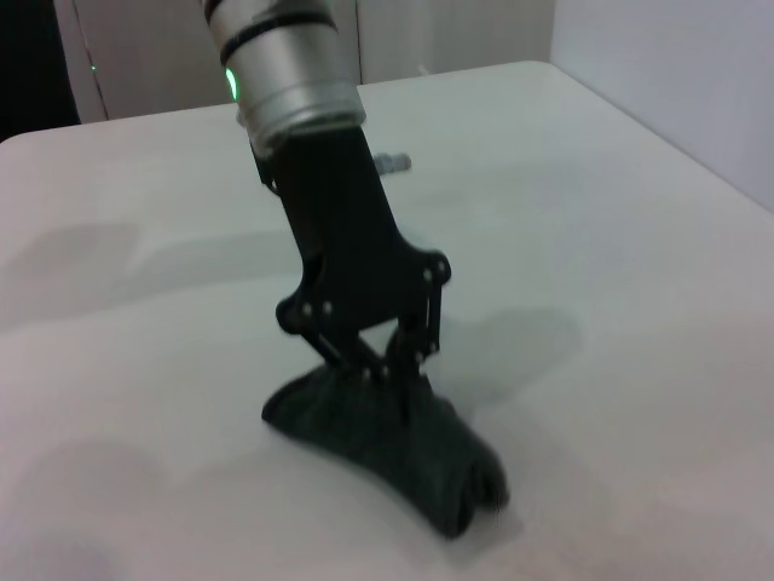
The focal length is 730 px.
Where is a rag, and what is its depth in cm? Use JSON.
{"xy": [393, 444], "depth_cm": 36.2}
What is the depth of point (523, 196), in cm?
59.7
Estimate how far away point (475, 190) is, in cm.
60.6
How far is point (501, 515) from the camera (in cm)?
36.1
